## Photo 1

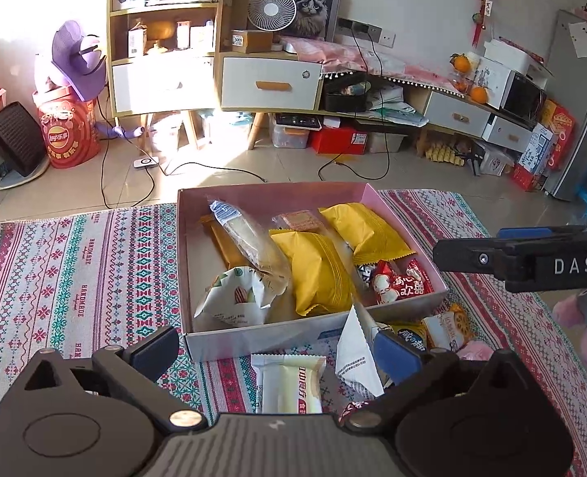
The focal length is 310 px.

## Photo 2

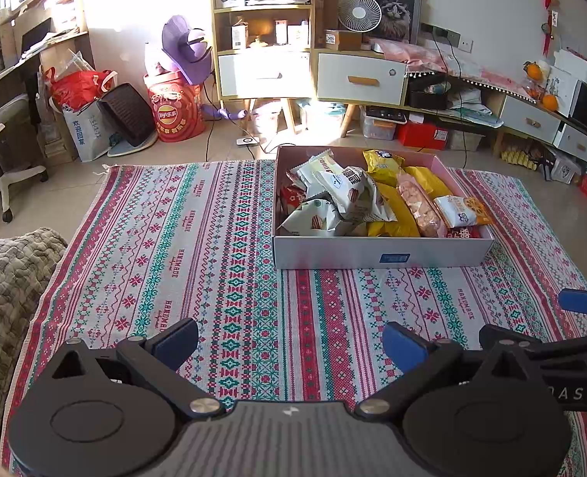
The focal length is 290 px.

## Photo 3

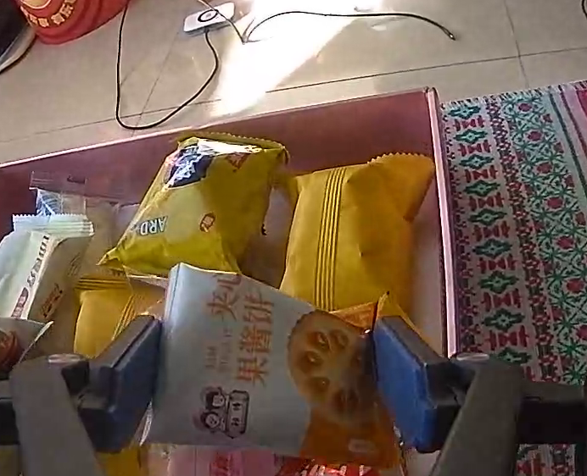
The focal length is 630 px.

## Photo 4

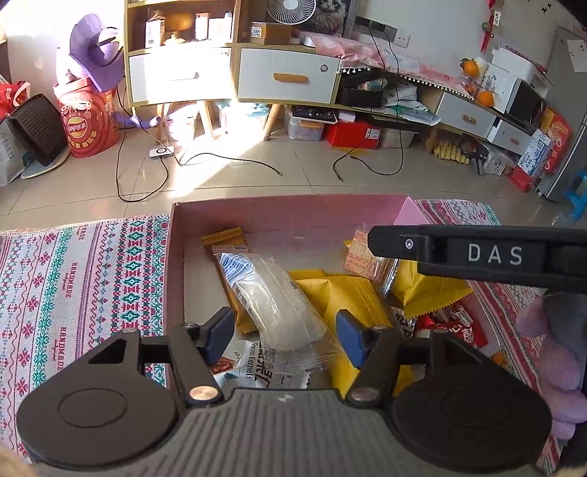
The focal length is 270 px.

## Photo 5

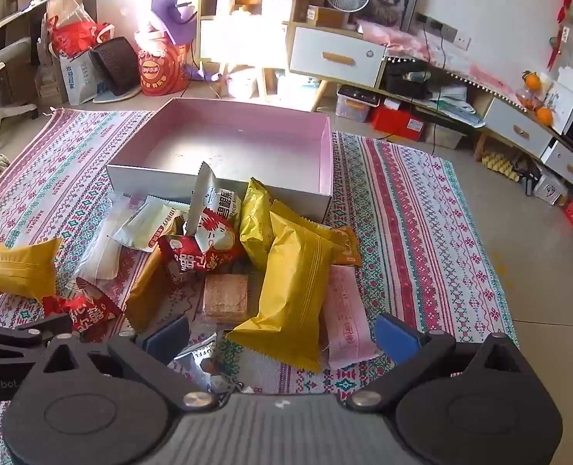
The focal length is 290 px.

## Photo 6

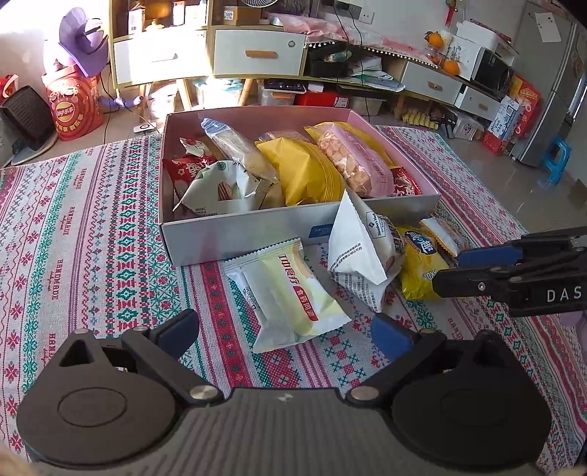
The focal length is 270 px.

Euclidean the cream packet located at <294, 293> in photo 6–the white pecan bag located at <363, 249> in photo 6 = 5.4 centimeters
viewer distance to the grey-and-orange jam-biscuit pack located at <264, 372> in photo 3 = 12.7 centimeters
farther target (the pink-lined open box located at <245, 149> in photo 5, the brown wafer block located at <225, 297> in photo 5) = The pink-lined open box
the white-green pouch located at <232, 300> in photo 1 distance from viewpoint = 24.0 centimeters
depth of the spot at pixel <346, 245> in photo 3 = 22.0 centimeters
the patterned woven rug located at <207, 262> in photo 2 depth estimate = 30.4 centimeters
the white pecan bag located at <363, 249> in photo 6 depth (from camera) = 16.6 centimeters
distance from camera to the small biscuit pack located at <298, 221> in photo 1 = 35.0 centimeters
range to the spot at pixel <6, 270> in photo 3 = 26.9 centimeters
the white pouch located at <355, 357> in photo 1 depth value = 21.1 centimeters
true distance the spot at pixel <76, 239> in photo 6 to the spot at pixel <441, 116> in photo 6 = 191.1 centimeters
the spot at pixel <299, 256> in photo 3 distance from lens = 22.3 centimeters
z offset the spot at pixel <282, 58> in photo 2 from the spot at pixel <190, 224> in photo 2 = 62.7 centimeters
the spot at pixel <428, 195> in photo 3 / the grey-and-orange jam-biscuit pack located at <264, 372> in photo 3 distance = 16.6 centimeters
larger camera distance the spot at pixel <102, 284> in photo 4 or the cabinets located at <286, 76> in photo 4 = The cabinets located at <286, 76> in photo 4
